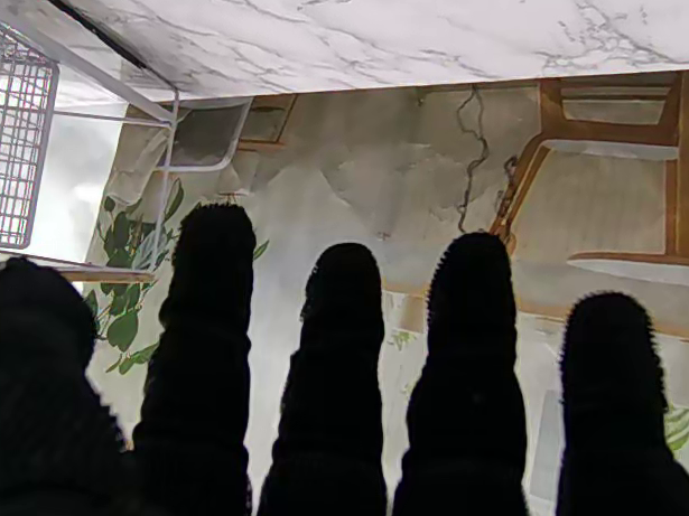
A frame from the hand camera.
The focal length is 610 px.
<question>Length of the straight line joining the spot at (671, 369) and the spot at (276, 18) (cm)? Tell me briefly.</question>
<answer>approx 43.0 cm</answer>
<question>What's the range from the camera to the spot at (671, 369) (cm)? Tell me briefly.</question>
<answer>Close to 53.3 cm.</answer>
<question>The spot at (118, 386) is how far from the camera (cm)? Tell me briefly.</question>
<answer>Somewhere near 91.6 cm.</answer>
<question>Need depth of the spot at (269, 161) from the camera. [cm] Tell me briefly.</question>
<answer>Approximately 84.8 cm.</answer>
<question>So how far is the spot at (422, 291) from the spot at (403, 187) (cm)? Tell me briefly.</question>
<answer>Straight line: 13.0 cm.</answer>
